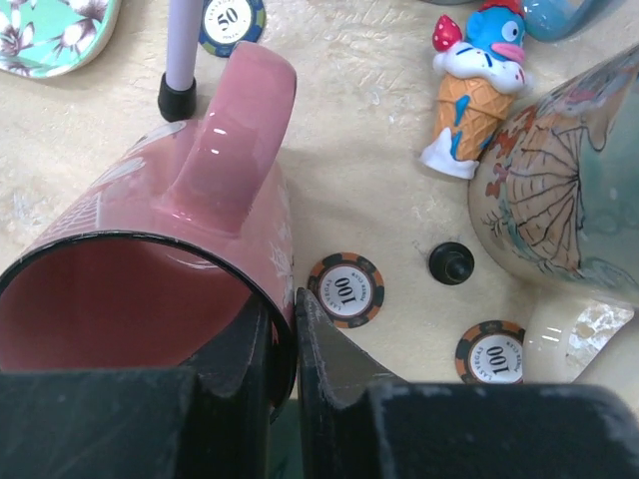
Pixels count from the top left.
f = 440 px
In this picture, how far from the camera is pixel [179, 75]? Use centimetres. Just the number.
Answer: 20.1
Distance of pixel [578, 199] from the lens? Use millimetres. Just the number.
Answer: 112
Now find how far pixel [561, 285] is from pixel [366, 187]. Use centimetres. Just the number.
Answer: 9.9
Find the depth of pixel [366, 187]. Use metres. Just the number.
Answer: 0.225
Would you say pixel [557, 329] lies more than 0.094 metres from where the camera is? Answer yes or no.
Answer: yes
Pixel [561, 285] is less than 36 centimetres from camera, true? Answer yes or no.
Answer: yes
